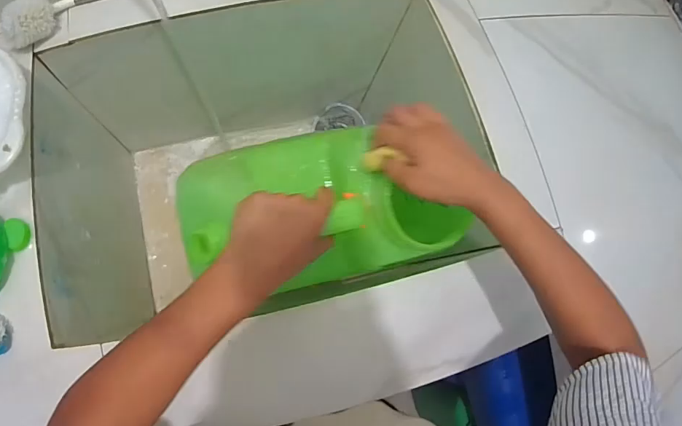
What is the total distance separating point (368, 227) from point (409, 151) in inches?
4.33

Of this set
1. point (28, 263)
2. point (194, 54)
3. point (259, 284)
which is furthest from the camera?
point (194, 54)

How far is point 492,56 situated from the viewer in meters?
0.605

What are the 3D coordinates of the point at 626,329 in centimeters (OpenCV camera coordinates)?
(26.1, 10.5, 33.4)

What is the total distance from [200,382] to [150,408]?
0.136 m

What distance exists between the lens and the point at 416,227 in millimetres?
614

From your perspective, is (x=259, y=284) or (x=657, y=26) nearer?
(x=259, y=284)

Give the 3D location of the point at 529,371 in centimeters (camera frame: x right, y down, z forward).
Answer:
(37.3, 30.4, 77.7)

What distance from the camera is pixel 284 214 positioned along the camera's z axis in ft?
1.278

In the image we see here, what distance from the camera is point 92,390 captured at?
0.963ft

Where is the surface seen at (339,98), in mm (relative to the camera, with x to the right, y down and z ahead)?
(0, -236, 910)

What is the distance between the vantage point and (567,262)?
0.360 m

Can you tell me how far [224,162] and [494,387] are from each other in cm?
68.4

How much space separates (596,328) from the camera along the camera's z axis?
33.3cm

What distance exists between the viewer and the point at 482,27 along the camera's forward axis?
24.35 inches

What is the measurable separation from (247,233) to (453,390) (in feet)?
2.863

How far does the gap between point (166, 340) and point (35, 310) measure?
0.236 meters

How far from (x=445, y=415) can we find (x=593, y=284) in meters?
0.791

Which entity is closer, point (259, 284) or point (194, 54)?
point (259, 284)

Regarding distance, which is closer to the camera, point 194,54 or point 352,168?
point 352,168

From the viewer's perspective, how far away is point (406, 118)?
1.427 ft

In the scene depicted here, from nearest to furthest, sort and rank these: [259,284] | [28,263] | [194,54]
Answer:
[259,284] < [28,263] < [194,54]

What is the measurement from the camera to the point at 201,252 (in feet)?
1.323
